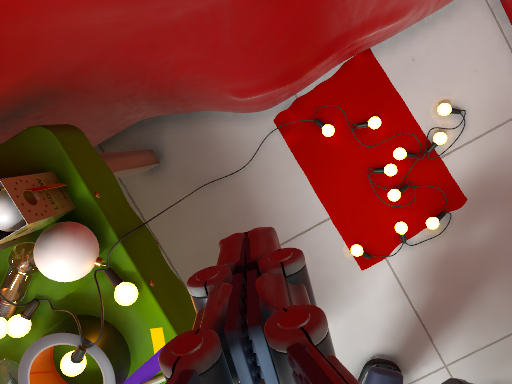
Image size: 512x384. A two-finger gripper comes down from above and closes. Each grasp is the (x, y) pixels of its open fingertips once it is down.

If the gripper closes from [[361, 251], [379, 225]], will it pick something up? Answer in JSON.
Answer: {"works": false, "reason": "finger_hits_object"}

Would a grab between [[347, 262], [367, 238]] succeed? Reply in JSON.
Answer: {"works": true}

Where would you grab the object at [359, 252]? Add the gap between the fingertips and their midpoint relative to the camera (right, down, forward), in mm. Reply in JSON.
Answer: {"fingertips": [[352, 263], [365, 238]], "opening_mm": 60, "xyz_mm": [212, 122, 871]}

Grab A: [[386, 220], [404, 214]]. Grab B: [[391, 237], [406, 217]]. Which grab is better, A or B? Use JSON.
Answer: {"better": "B", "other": "slips"}

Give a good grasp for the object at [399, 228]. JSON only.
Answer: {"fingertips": [[391, 233], [410, 226]]}

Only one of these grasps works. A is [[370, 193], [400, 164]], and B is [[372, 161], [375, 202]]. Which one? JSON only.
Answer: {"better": "A", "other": "slips"}

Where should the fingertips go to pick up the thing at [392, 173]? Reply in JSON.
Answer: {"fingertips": [[379, 162], [399, 201]]}

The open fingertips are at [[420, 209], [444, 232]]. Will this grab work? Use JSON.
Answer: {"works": true}

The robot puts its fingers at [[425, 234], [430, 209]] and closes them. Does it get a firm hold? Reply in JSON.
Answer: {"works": true}

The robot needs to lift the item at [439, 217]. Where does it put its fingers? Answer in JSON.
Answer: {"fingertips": [[426, 210], [443, 226]]}

